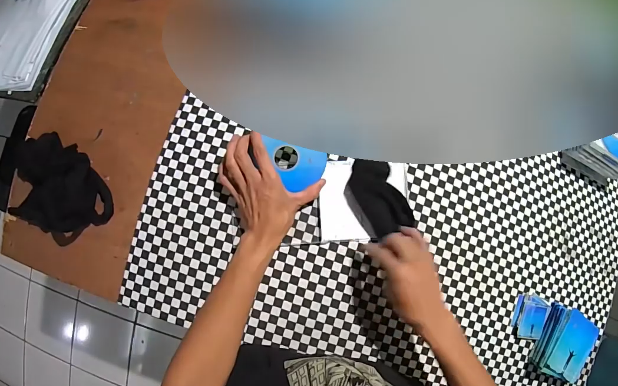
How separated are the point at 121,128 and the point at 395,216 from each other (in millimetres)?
469

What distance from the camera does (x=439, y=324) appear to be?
414 millimetres

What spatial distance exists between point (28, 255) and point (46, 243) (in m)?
0.054

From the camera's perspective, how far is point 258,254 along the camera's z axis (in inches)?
18.82

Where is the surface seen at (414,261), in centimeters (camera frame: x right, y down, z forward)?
(13.2, 8.4, 43.6)

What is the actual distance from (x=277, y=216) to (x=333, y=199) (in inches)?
3.86

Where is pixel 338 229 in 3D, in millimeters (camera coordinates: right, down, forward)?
(44, 54, 546)

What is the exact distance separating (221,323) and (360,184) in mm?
283

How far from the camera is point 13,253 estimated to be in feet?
1.656

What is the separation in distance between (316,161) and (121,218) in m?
0.320

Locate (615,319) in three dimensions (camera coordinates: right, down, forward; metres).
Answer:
(1.637, 0.576, 1.328)

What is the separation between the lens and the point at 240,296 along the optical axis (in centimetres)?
43.8

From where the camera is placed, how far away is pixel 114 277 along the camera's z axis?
510mm

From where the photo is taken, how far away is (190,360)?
350 mm

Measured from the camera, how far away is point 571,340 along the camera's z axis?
49.0 cm

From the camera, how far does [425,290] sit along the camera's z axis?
1.393ft

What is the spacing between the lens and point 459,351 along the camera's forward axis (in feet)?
1.304
